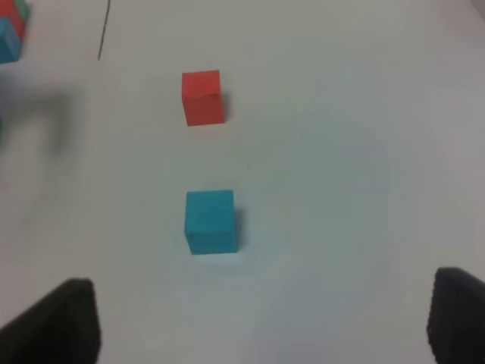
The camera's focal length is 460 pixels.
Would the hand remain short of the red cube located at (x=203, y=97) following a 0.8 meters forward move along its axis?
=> no
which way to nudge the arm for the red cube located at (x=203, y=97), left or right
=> left
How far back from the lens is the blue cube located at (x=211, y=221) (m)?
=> 0.366
